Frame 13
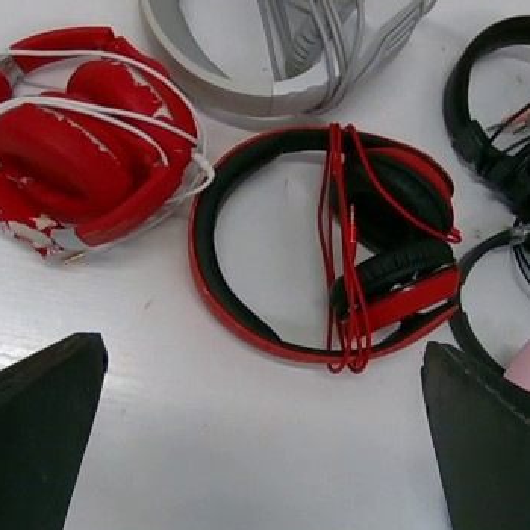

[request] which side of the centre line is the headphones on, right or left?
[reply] left
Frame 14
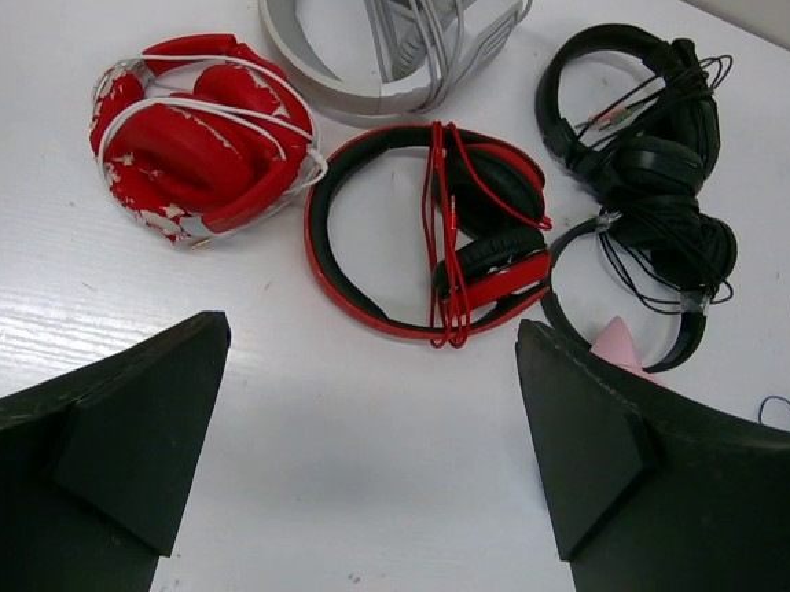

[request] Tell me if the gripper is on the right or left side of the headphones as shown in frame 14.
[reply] right
